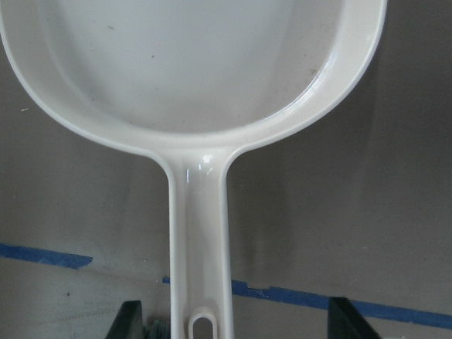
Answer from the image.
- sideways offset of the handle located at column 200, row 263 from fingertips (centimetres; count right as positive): -1.5
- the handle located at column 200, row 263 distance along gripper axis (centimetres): 3.1
